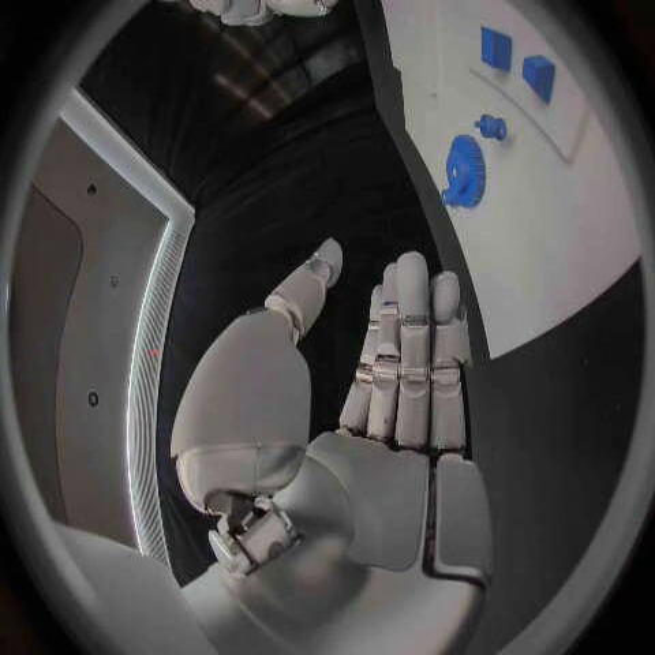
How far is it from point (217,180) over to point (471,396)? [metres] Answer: 2.171 meters
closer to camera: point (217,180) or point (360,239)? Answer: point (360,239)
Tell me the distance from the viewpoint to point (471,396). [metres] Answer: 0.239 meters
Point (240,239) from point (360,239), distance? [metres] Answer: 0.844 meters
